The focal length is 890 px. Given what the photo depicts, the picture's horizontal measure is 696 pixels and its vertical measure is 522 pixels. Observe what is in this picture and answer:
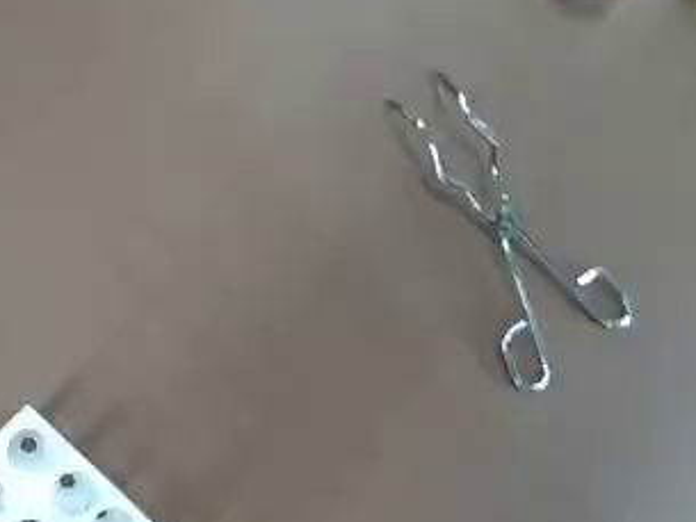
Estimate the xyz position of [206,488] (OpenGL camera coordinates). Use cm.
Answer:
(-9.2, -14.8, -56.0)

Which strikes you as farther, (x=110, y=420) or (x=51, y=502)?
(x=110, y=420)

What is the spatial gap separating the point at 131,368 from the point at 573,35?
41.2 cm

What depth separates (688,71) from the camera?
0.74 meters

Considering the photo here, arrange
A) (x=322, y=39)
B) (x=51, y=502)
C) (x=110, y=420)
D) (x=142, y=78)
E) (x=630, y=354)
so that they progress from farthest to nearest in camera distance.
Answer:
(x=630, y=354) > (x=322, y=39) > (x=142, y=78) > (x=110, y=420) > (x=51, y=502)

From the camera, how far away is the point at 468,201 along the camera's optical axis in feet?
2.16

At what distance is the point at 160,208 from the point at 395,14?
0.22 meters

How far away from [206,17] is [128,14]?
5.3 centimetres

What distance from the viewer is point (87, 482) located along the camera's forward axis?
44.8cm

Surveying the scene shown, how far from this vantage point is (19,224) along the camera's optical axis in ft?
1.80

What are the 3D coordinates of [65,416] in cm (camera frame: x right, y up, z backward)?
(-17.9, -9.7, -53.7)

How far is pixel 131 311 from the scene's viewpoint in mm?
564

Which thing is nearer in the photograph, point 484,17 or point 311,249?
point 311,249

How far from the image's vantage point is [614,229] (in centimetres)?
69.7

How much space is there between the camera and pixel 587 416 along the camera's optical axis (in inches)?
26.17

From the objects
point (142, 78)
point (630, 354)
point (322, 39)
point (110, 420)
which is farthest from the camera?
point (630, 354)

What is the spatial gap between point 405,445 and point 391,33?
0.955 ft

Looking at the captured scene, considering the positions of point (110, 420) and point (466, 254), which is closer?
point (110, 420)

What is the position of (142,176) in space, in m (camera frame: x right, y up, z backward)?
(-0.136, 0.056, -0.582)

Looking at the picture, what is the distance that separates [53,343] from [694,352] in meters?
0.47

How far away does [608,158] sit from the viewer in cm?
70.5

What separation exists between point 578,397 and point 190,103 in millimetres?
345

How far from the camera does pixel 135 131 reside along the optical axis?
1.920 feet
